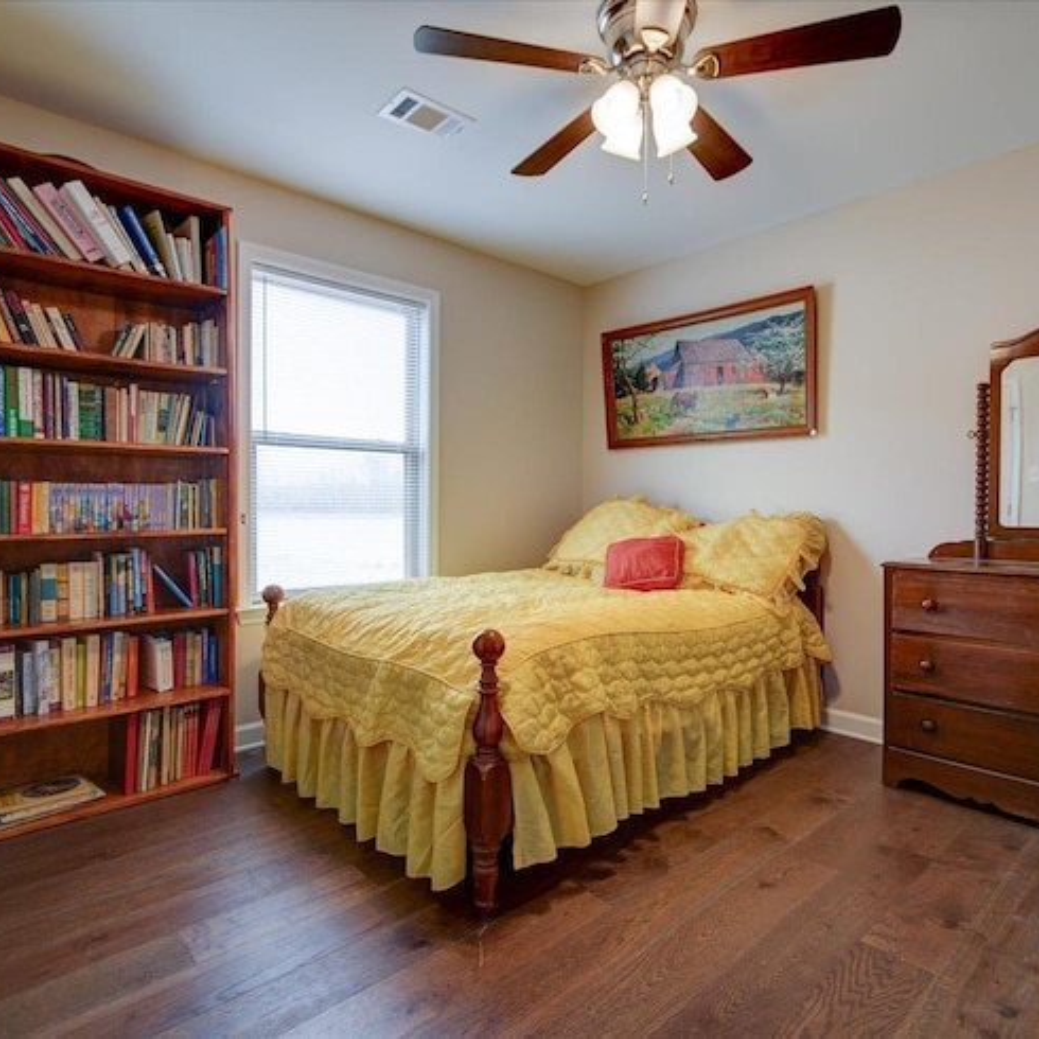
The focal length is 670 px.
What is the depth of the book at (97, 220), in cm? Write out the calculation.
Opposite edges: (67, 182), (131, 270)
Real size ≈ 37.7 cm
Size in the image = √((131 - 67)² + (270 - 182)²) = 109 px
Depth = focal length · real size / size in the image = 670 · 37.7 / 109 = 231.7 cm
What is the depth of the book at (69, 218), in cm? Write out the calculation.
Opposite edges: (39, 183), (100, 264)
Real size ≈ 34.5 cm
Size in the image = √((100 - 39)² + (264 - 183)²) = 101 px
Depth = focal length · real size / size in the image = 670 · 34.5 / 101 = 228.9 cm
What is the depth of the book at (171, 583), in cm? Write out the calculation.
Opposite edges: (152, 565), (191, 608)
Real size ≈ 22.7 cm
Size in the image = √((191 - 152)² + (608 - 565)²) = 58 px
Depth = focal length · real size / size in the image = 670 · 22.7 / 58 = 262.2 cm
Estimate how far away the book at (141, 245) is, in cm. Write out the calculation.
Opposite edges: (122, 205), (162, 276)
Real size ≈ 29.7 cm
Size in the image = √((162 - 122)² + (276 - 205)²) = 81 px
Depth = focal length · real size / size in the image = 670 · 29.7 / 81 = 245.7 cm
